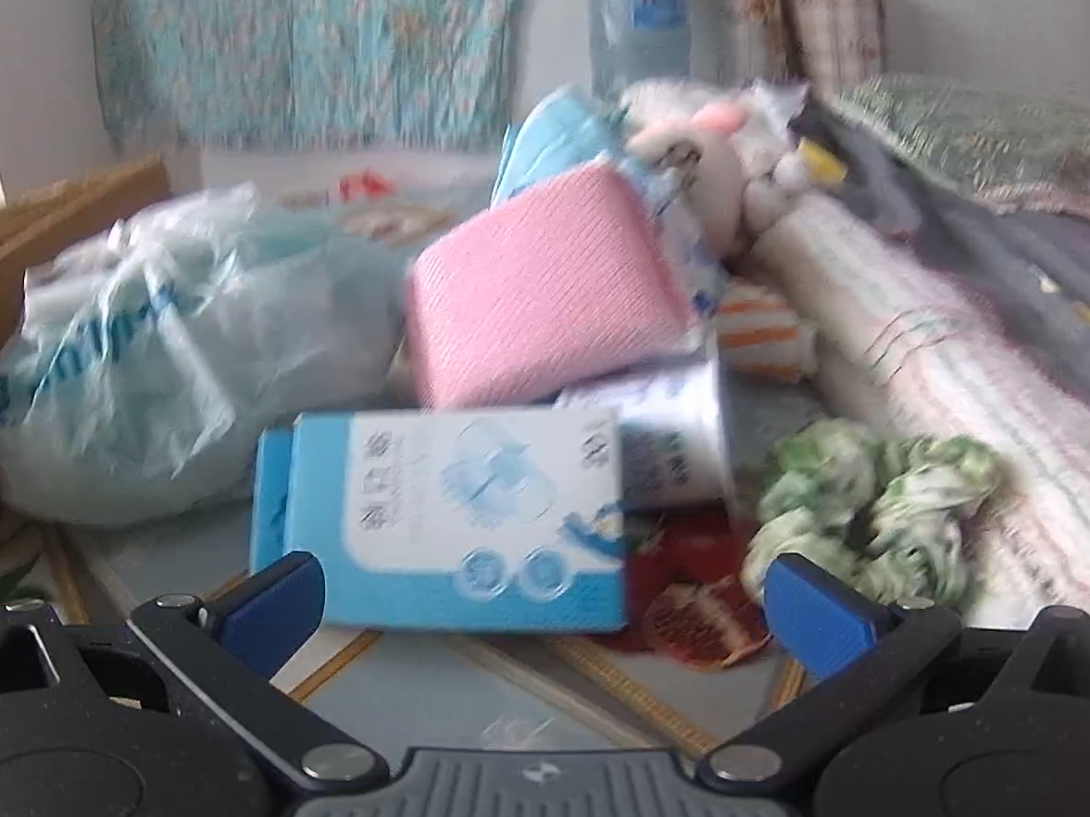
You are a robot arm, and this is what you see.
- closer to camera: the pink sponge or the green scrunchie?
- the green scrunchie
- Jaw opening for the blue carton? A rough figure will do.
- 0.07 m
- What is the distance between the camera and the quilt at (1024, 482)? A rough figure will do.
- 0.20 m
